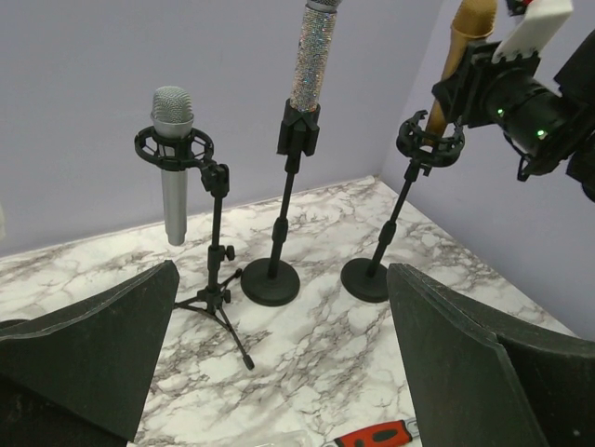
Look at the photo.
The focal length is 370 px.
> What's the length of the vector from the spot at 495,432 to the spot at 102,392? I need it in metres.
0.092 metres
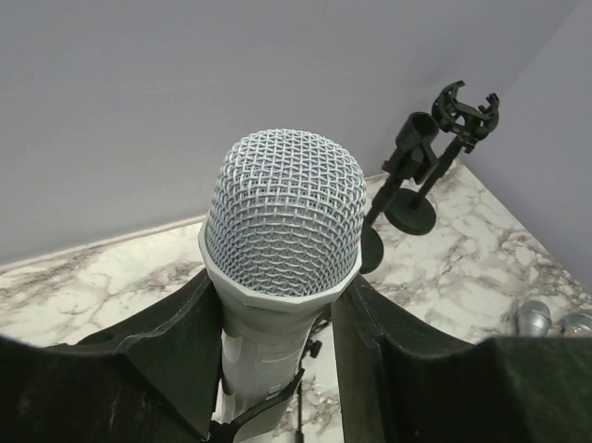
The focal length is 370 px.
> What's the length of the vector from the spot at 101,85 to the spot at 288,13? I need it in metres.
0.211 metres
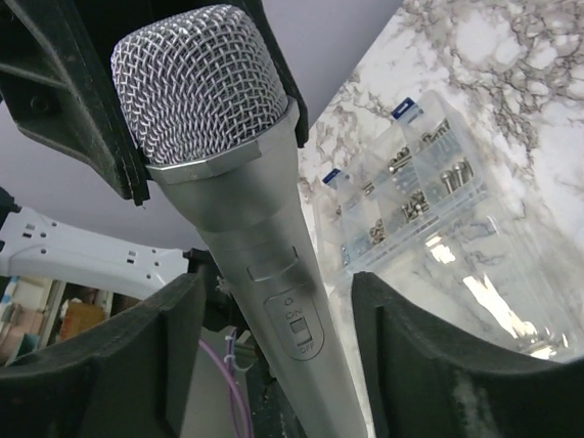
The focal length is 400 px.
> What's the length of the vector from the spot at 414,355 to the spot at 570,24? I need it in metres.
0.409 metres
